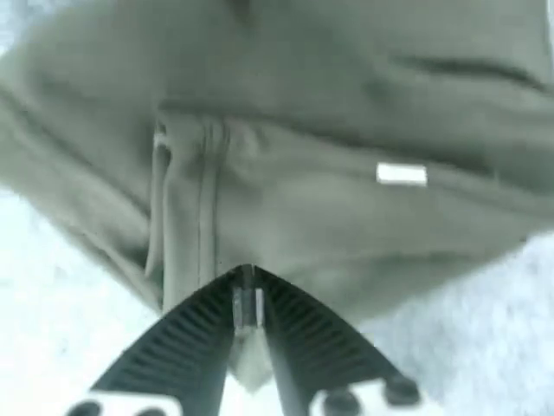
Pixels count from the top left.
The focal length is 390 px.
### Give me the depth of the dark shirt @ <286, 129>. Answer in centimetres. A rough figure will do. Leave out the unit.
14

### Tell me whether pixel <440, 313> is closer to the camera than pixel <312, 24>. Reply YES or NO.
NO.

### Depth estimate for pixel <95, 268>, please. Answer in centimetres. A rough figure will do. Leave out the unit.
18

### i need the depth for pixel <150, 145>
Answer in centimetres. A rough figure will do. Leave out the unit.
14

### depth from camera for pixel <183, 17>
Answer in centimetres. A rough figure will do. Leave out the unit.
13

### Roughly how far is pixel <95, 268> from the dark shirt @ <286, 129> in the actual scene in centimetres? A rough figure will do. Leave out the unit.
11

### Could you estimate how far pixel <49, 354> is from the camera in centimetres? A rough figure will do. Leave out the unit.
20

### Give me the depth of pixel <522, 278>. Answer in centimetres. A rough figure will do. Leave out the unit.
20

